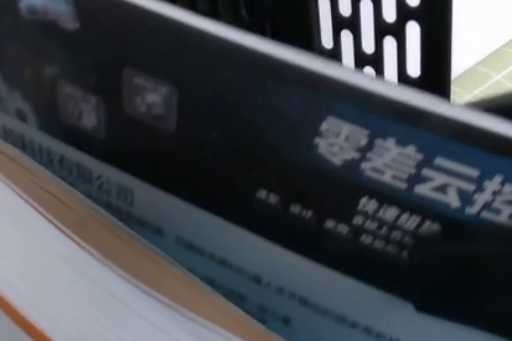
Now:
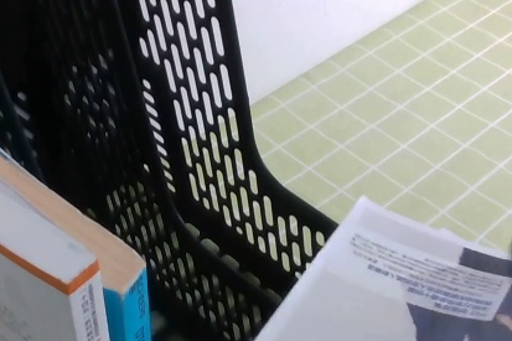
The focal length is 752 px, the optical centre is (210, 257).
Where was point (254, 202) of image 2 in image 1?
hidden
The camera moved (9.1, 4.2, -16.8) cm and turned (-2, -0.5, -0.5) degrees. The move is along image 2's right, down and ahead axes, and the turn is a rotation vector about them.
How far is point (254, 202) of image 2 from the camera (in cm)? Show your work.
Match in image 1: hidden, so can't triangulate
Estimated depth ≈ 58.2 cm
